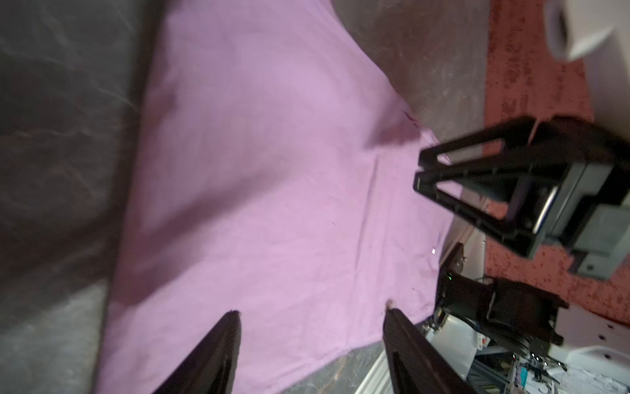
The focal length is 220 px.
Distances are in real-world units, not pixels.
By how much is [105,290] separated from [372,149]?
192 mm

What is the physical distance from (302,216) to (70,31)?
5.14 inches

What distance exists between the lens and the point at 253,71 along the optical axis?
0.111 m

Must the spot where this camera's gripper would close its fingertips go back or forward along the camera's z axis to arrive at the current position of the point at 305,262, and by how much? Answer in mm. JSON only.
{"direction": "forward", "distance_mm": 61}

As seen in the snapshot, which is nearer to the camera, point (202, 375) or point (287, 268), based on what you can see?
point (202, 375)

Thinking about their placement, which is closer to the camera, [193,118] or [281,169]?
[193,118]

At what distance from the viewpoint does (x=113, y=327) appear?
108mm

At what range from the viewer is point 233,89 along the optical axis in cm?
10.8

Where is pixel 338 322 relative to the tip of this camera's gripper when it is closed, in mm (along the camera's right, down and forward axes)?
(24, 62, 113)

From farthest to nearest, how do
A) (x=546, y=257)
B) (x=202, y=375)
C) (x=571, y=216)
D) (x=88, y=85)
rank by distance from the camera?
(x=546, y=257) > (x=571, y=216) > (x=88, y=85) > (x=202, y=375)

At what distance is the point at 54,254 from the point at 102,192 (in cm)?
2.9

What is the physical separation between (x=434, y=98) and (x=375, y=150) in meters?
0.181

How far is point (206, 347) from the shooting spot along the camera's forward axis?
0.072 m

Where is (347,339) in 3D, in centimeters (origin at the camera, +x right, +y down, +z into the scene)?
(3.6, 14.1, 23.0)

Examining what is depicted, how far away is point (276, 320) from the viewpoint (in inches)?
6.01

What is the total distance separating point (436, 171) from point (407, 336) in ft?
0.377

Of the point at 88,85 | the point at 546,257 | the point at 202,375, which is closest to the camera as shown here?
the point at 202,375

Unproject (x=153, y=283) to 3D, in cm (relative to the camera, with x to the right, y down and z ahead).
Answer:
(-8.2, 4.2, 11.3)

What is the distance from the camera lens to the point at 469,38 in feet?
1.174

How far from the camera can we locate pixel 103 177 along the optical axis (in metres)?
0.099

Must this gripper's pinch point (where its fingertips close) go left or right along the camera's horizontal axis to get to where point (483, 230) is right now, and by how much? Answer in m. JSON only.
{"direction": "right", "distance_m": 0.120}

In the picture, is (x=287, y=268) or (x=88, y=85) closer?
(x=88, y=85)

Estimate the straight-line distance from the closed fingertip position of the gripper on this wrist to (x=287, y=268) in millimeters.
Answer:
55

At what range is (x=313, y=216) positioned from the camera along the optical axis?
0.154 m

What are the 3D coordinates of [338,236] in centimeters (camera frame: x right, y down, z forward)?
(2.0, 3.1, 17.5)

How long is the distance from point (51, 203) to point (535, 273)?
86.5cm

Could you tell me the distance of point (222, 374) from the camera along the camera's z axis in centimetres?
8.0
